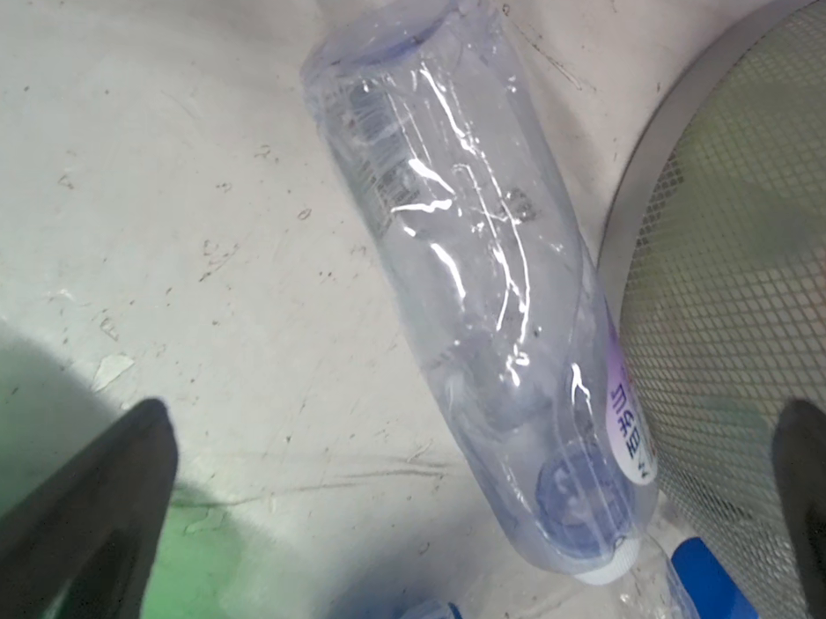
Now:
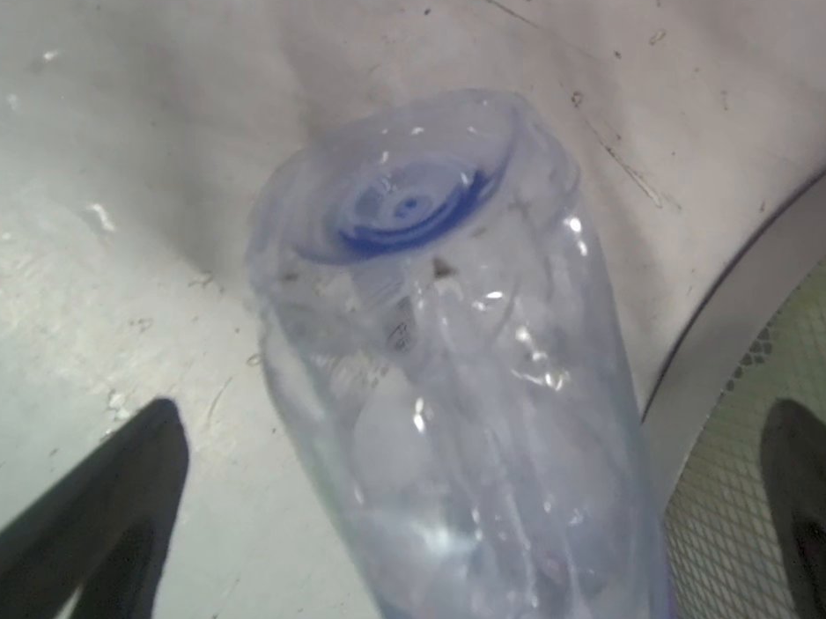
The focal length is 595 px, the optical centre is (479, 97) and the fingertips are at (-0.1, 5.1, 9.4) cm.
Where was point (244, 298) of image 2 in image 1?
[291, 165]
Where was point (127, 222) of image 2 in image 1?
[212, 110]
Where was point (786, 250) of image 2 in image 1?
[677, 109]
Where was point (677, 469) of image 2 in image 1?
[622, 281]
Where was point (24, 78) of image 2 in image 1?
[145, 12]
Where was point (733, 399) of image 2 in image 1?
[656, 220]
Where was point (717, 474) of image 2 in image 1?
[652, 279]
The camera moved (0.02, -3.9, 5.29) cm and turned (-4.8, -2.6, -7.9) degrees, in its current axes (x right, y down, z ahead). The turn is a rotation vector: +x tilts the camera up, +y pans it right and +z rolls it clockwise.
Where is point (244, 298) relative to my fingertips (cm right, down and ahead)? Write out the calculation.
Same point in image 1: (291, 165)
Lens distortion: small
Without the rotation = (291, 165) rotated by (4.8, 2.6, 7.9) degrees = (317, 90)
Parallax in y = 90 - 298 = -208 px
Pixels from centre = 90 - 97 = -7 px
Depth = (focal length * move down - pixels from centre * move ahead) / parallax = (595 * (-3.9) - (-7) * 5.29) / (-208) = (-2320.5 - (-37.03)) / (-208) = -2283.47 / (-208) = 11.0 cm
Right of the camera: about -4.3 cm
Down from the camera: about 3.5 cm
Offset = (right, down, depth) - fingertips = (-4.3, 3.5, 11.0) - (-0.1, 5.1, 9.4) = (-4.2, -1.6, 1.6) cm
Between the fingers? no
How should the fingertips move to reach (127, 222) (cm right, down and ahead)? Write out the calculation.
Same point in image 1: (212, 110)
Lens distortion: small
Without the rotation = (212, 110) rotated by (4.8, 2.6, 7.9) degrees = (247, 26)
Parallax in y = 26 - 222 = -196 px
Pixels from centre = 26 - 97 = -71 px
Depth = (focal length * move down - pixels from centre * move ahead) / parallax = (595 * (-3.9) - (-71) * 5.29) / (-196) = (-2320.5 - (-375.59)) / (-196) = -1944.91 / (-196) = 9.9 cm
Right of the camera: about -5.9 cm
Down from the camera: about 1.9 cm
Offset = (right, down, depth) - fingertips = (-5.9, 1.9, 9.9) - (-0.1, 5.1, 9.4) = (-5.8, -3.2, 0.5) cm
Between the fingers? no
